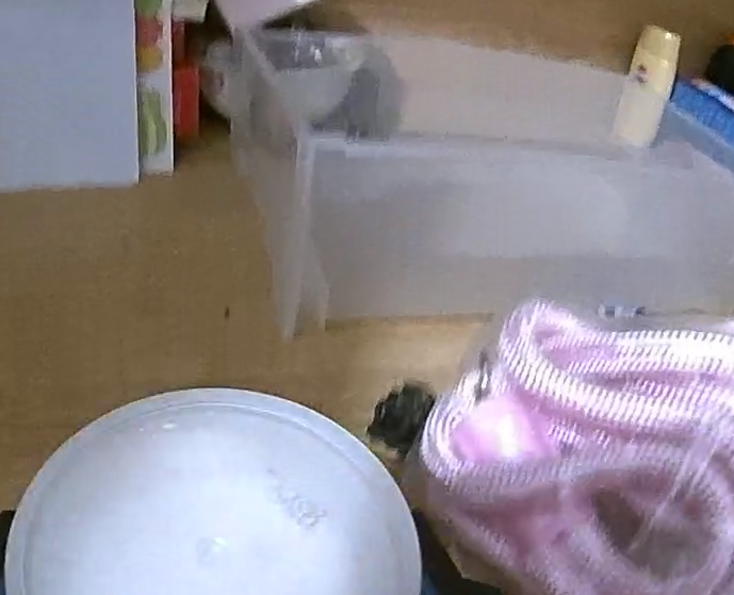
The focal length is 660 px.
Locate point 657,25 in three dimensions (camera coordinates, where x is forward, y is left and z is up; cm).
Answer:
(50.9, -27.1, 24.1)

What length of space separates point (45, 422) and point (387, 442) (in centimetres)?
10.8

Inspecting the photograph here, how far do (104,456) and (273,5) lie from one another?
1.042ft

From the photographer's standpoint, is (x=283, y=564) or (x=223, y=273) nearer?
(x=283, y=564)

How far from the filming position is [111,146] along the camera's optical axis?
312mm

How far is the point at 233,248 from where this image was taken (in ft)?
0.938

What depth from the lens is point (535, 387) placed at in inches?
6.61

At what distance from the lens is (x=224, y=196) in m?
0.325

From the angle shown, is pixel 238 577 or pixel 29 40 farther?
pixel 29 40

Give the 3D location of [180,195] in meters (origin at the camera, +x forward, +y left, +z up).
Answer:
(0.322, 0.093, 0.053)

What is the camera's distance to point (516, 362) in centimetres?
17.5

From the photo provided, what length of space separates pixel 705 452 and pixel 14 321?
9.00 inches

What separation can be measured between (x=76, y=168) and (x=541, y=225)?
22.9cm

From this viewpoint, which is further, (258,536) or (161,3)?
(161,3)

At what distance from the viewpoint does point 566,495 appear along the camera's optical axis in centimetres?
14.8

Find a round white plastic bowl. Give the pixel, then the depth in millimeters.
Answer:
(215, 573), 88 millimeters

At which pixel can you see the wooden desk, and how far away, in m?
(2,413), 0.183 m

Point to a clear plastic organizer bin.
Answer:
[514, 199]

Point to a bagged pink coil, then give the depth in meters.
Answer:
(639,488), 0.135 meters

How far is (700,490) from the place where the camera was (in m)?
0.123

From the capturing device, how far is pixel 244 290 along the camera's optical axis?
261 millimetres
